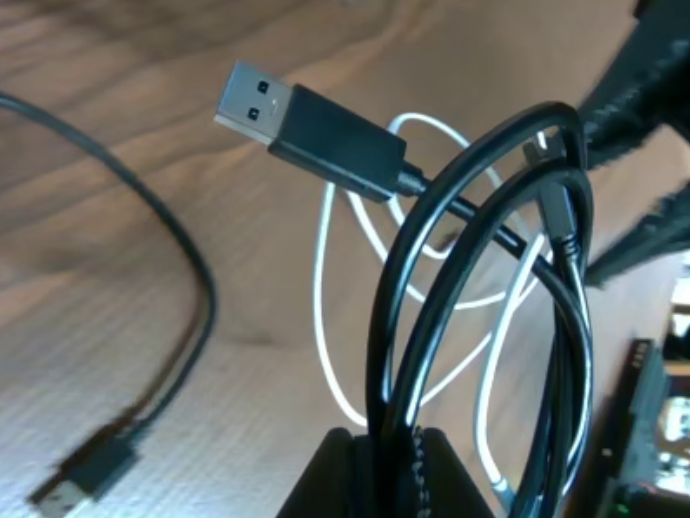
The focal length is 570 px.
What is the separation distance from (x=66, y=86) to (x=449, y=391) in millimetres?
267

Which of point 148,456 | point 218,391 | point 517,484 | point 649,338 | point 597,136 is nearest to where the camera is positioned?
point 597,136

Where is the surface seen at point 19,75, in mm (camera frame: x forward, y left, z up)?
(210, 116, 66)

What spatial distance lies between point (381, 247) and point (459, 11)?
205 millimetres

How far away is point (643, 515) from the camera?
42.9 centimetres

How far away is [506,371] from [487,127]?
183mm

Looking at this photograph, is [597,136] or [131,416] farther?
[131,416]

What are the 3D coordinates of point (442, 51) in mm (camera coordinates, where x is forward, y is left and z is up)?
(390, -69, 145)

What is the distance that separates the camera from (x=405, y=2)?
1.205ft

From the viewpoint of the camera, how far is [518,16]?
0.47 meters

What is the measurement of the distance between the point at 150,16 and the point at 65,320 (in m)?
0.13

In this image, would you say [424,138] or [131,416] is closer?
[131,416]

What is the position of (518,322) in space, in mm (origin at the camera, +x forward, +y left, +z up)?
(424, -134, -49)

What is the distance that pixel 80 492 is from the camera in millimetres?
208

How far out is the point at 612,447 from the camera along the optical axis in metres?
0.49

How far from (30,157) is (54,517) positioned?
4.99 inches

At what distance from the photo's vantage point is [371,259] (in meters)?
0.32

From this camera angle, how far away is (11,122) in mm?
207

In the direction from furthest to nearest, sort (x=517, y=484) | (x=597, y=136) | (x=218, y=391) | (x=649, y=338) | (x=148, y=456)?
(x=649, y=338), (x=517, y=484), (x=218, y=391), (x=148, y=456), (x=597, y=136)

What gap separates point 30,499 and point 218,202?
133 mm

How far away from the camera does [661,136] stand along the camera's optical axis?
2.371 feet

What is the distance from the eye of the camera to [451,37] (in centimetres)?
40.0
